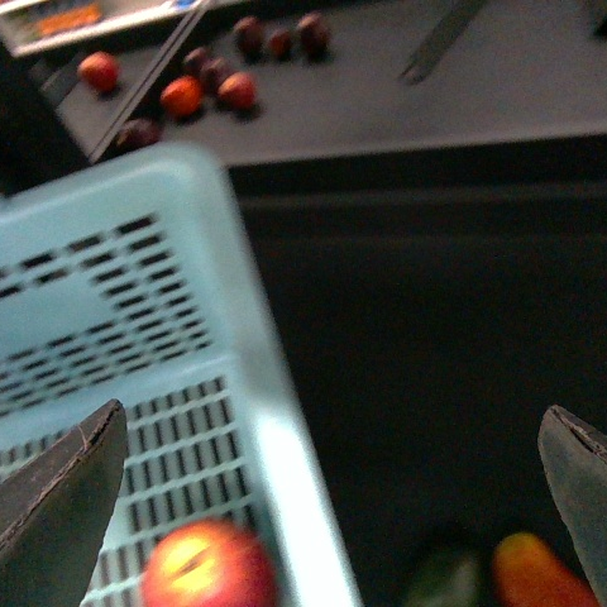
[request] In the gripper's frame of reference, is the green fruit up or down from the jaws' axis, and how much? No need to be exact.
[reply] Jog 0.33 metres down.
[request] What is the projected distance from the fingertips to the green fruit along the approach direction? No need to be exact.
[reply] It's 0.17 metres.
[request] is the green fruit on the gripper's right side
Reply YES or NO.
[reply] YES.
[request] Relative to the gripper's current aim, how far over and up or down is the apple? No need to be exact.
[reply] 0.05 metres to the left and 0.18 metres down in the gripper frame.
